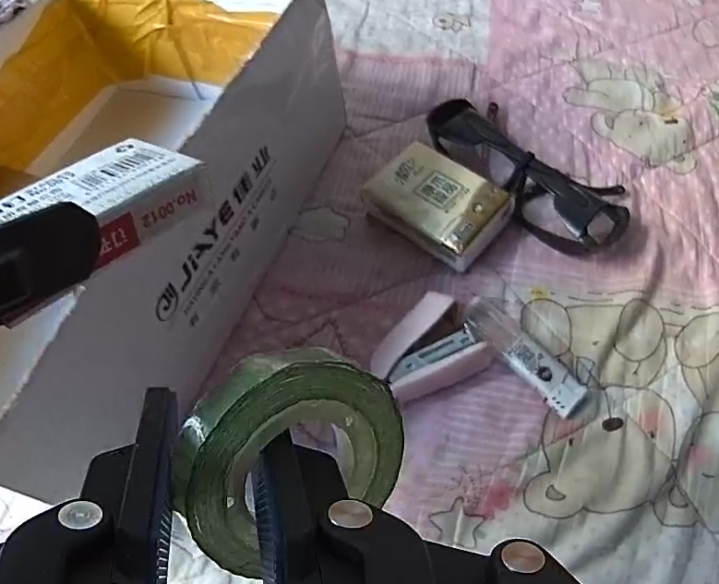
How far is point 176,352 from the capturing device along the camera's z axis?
0.261m

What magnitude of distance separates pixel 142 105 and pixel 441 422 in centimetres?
34.3

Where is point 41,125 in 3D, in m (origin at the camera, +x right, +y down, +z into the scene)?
(-0.243, -0.131, 0.379)

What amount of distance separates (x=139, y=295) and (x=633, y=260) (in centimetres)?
27.3

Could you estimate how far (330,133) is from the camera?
1.190 feet

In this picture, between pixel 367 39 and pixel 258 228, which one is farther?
pixel 367 39

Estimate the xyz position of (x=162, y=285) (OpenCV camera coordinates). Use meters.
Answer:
(-0.084, -0.002, 0.235)

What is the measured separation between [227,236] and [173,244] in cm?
4.3

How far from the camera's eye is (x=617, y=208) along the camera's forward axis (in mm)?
315

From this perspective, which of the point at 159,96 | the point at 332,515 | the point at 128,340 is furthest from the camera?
the point at 159,96

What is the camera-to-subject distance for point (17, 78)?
344mm

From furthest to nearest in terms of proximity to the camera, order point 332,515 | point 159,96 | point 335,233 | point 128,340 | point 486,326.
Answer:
point 159,96 → point 335,233 → point 486,326 → point 128,340 → point 332,515

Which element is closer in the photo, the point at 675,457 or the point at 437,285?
the point at 675,457

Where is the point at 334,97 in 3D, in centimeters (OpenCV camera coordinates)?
(-1.2, -12.3, 35.0)

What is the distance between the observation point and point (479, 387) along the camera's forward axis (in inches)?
11.34

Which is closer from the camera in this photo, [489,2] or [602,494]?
[602,494]

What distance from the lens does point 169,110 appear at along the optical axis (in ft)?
1.385

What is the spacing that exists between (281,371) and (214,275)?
17.9 cm

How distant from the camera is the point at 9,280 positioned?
9.7 cm

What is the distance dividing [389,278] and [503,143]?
11.1cm

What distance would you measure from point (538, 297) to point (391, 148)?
0.465ft

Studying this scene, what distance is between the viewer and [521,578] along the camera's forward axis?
72mm

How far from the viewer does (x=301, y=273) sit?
0.334 metres
